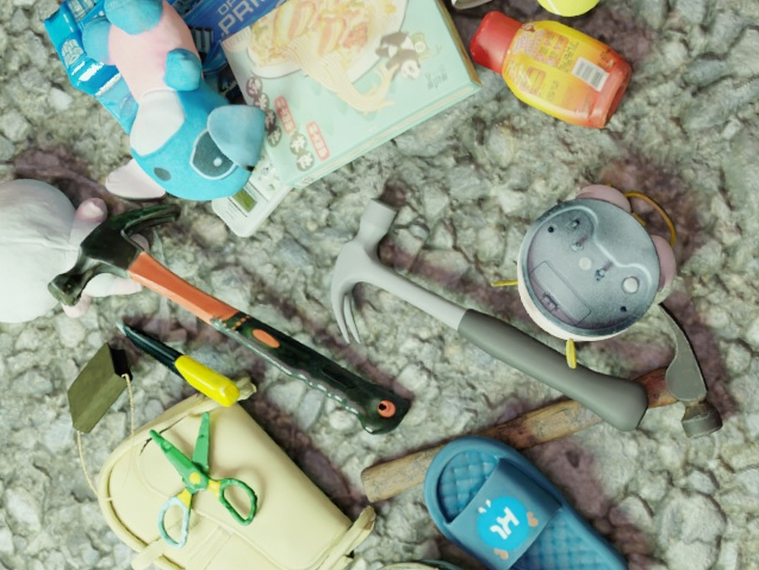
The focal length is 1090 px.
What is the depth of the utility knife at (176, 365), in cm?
103.0
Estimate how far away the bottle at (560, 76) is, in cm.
92.9
